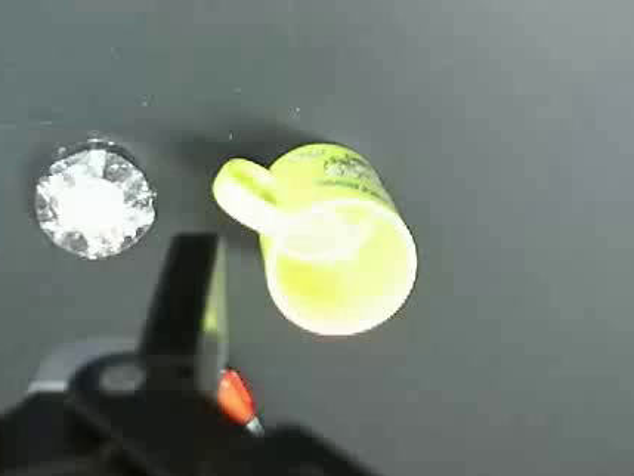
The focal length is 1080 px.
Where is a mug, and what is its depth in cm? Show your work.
Position in the image: (342, 260)
Edge pixels: (279, 155), (376, 326)
Apparent span = sqrt((376 - 279)^2 + (326 - 155)^2) = 197 px
Real span: about 12.1 cm
Distance = focal length * real span / apparent span = 1080 * 12.1 / 197 = 66.3 cm
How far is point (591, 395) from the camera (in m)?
0.800
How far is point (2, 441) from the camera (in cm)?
11.2
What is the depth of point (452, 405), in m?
0.782
